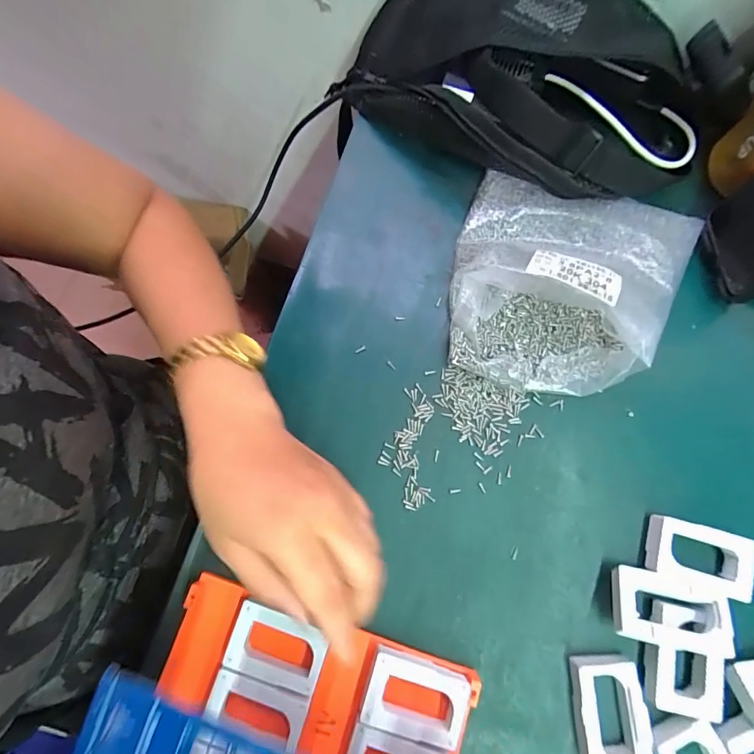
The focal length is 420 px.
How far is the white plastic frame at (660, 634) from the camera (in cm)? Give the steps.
Edge pixels: (612, 599), (732, 625)
Actual size ≈ 7.7 cm
Size in pixels = √((732 − 612)² + (625 − 599)²) = 123 px
Distance from the camera = focal length × actual size / size in pixels = 420 × 7.7 / 123 = 26.3 cm
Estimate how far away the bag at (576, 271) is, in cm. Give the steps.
Edge pixels: (455, 249), (670, 310)
Actual size ≈ 16.0 cm
Size in pixels = √((670 − 455)² + (310 − 249)²) = 223 px
Distance from the camera = focal length × actual size / size in pixels = 420 × 16.0 / 223 = 30.1 cm
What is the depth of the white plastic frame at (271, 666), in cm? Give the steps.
Edge pixels: (231, 631), (322, 665)
Actual size ≈ 6.1 cm
Size in pixels = √((322 − 231)² + (665 − 631)²) = 97 px
Distance from the camera = focal length × actual size / size in pixels = 420 × 6.1 / 97 = 26.4 cm
